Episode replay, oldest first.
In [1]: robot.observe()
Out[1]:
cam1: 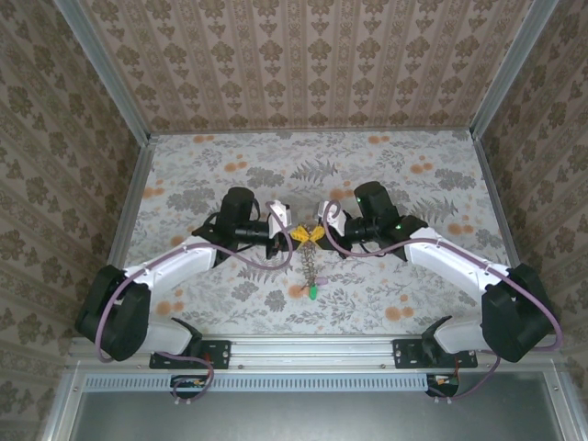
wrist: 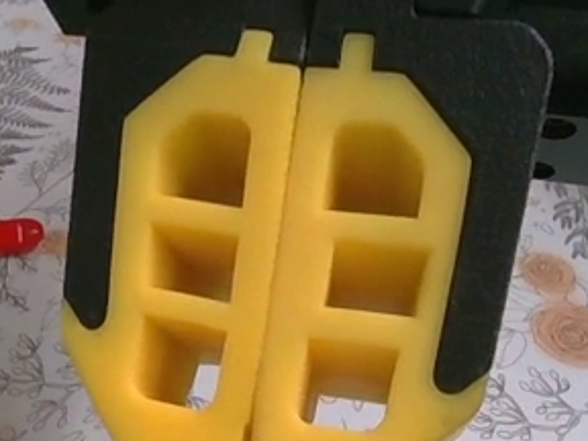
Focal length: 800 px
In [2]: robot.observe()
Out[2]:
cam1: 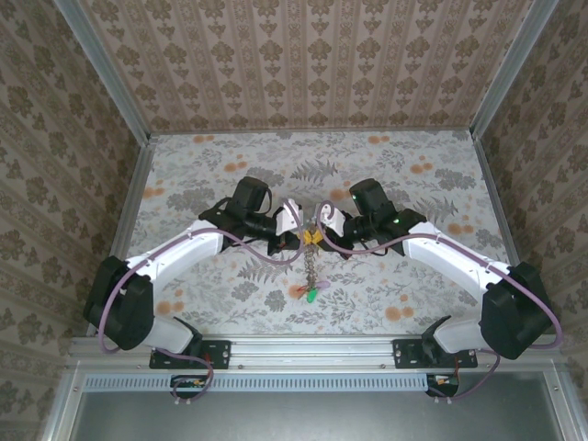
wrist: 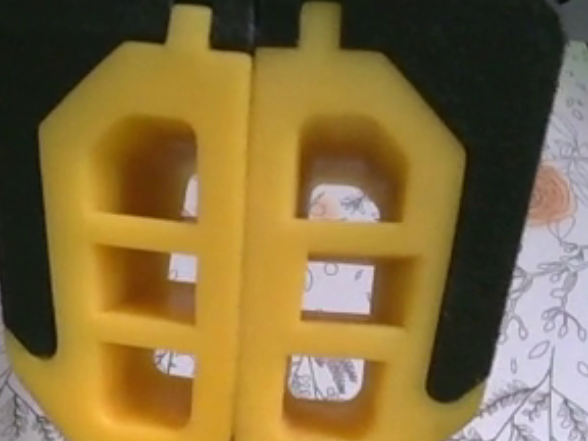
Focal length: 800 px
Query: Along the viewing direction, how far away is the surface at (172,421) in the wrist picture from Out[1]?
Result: approximately 93 mm
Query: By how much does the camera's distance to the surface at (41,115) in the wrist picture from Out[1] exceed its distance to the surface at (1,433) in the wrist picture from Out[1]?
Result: approximately 181 mm
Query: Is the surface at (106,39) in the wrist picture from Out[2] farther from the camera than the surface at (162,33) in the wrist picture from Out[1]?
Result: no
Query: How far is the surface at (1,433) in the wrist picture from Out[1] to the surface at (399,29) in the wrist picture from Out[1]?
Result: approximately 269 mm
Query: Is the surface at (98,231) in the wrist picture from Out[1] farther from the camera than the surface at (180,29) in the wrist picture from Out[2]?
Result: yes
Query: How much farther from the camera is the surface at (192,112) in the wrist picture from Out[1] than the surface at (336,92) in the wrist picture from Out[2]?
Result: 22 mm
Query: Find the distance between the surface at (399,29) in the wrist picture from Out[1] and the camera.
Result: approximately 91 mm
